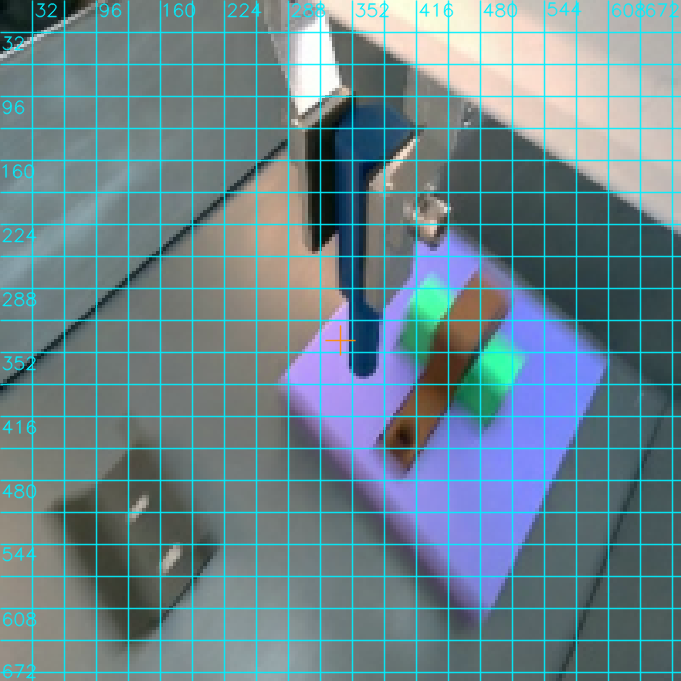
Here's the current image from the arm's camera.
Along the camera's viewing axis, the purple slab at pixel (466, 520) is 13.6 in out.
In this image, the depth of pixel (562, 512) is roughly 15.8 in.
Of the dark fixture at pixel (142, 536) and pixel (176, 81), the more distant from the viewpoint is pixel (176, 81).
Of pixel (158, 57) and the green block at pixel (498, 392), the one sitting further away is pixel (158, 57).
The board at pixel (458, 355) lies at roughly 13.0 in from the camera.
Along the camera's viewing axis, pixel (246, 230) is 21.2 in out.
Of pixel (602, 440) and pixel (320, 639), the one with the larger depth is pixel (602, 440).
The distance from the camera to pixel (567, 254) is 18.2 in.
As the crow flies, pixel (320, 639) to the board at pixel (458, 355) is 8.5 in.
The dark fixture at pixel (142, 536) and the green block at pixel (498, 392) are 13.0 in apart.
